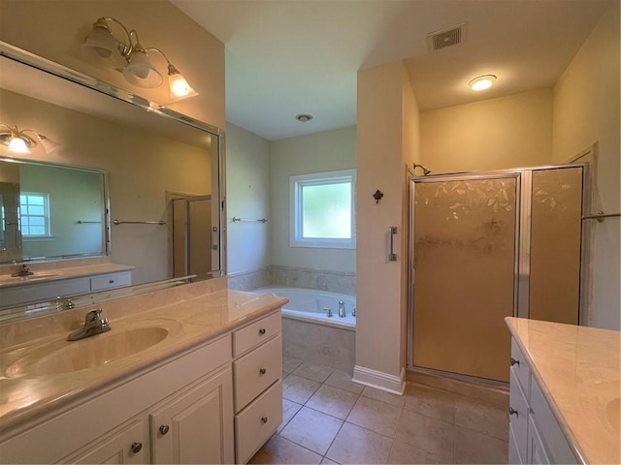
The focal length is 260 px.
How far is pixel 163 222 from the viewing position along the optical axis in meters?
1.50

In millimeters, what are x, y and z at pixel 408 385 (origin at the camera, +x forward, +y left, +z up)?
(2117, -787, -1234)

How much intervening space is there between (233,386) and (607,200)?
2254 millimetres

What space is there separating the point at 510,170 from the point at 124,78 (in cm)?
249

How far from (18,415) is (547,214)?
2.73 meters

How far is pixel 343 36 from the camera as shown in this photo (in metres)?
1.67

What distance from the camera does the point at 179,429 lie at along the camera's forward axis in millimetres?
976

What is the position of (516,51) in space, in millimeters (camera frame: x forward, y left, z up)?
(1819, -1431, 1256)

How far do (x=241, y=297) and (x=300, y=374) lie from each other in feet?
3.70

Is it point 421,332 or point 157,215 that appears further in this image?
point 421,332

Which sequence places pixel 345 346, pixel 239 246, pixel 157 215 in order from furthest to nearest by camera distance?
pixel 239 246
pixel 345 346
pixel 157 215

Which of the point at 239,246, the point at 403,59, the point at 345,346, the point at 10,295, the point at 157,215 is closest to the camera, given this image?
the point at 10,295

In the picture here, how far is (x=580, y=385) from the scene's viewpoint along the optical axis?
2.35 ft

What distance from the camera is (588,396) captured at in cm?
67

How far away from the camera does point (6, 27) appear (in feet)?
3.04

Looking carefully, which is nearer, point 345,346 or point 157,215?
point 157,215

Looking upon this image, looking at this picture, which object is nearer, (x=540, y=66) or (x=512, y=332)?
(x=512, y=332)

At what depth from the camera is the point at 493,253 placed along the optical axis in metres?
2.00

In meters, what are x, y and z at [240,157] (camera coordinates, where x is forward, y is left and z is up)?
(3.23, 0.87, 0.93)

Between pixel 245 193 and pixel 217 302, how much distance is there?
6.66 ft

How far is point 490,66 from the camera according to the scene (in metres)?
1.99

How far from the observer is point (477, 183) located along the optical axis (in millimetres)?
2018

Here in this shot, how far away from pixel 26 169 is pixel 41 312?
562 millimetres
